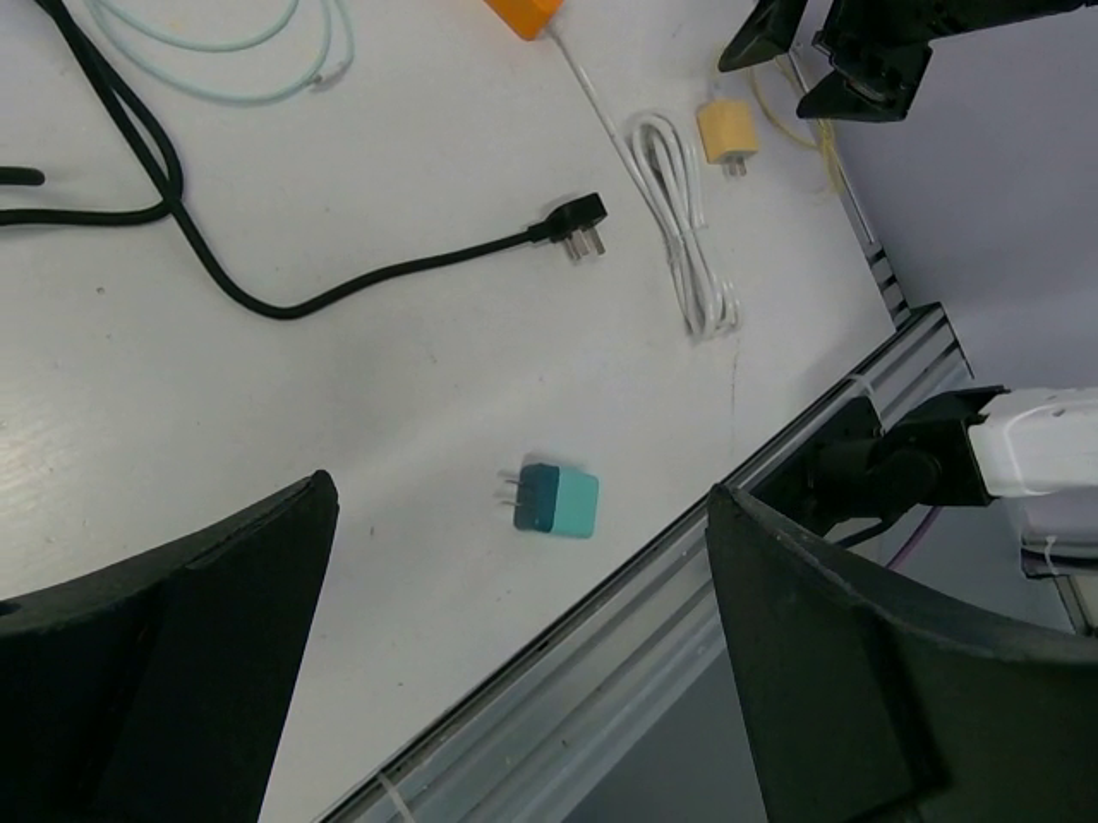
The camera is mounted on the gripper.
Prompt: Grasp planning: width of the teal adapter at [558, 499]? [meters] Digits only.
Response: 0.050

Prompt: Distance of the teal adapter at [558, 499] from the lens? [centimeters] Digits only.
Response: 40.6

